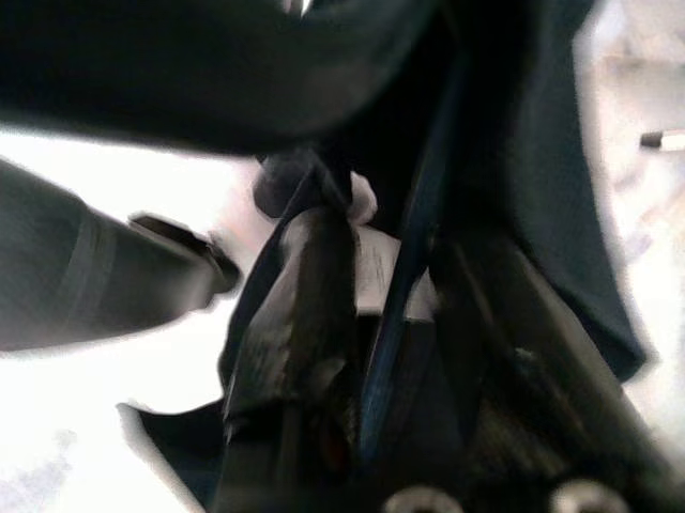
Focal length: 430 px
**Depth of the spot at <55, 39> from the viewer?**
I'd estimate 0.073 metres.

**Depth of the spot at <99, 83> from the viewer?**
I'd estimate 0.081 metres.

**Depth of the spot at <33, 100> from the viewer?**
I'd estimate 0.078 metres.

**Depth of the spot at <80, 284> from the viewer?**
I'd estimate 0.189 metres.

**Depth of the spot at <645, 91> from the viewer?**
I'd estimate 0.831 metres.

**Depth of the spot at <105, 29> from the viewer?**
I'd estimate 0.076 metres.

